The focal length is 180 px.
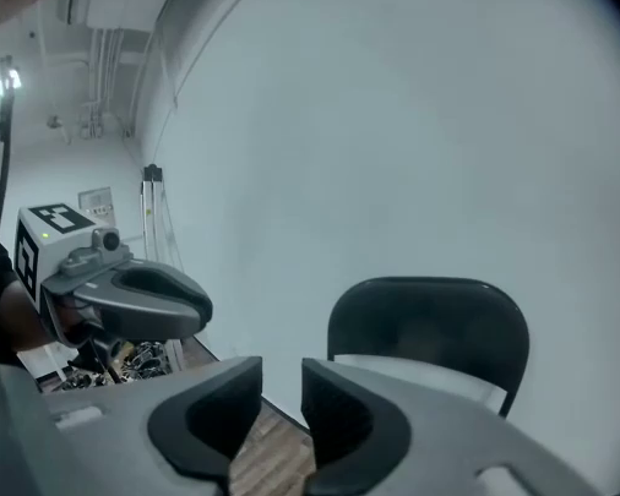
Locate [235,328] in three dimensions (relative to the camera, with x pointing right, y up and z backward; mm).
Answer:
(-400, -443, -898)

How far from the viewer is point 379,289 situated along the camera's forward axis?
14.91 inches

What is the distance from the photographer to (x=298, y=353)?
0.63 m

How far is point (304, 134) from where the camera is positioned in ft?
1.47

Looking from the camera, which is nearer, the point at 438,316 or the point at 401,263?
the point at 438,316

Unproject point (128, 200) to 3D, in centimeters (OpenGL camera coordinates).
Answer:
(-219.1, 65.1, -160.8)

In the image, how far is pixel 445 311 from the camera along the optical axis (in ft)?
0.98

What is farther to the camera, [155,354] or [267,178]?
[155,354]

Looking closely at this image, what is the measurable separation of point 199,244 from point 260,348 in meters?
0.67

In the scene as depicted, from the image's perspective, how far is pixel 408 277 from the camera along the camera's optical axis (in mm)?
369

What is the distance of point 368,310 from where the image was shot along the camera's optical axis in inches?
15.53

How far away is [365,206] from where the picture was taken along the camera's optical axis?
1.322 feet

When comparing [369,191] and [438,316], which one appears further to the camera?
[369,191]

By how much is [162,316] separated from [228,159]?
71.1cm

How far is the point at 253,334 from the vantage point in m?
0.80

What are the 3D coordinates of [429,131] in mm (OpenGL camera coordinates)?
(225, 216, -292)

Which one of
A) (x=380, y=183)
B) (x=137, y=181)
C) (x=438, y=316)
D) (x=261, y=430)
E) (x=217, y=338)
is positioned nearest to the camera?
(x=438, y=316)

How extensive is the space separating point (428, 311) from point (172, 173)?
5.000ft

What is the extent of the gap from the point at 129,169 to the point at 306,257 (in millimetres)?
2700

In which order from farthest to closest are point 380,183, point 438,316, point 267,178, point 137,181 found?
point 137,181 → point 267,178 → point 380,183 → point 438,316

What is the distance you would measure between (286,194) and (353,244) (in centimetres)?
24.2

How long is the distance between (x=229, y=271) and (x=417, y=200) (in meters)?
0.77

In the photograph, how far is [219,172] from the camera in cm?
69.4
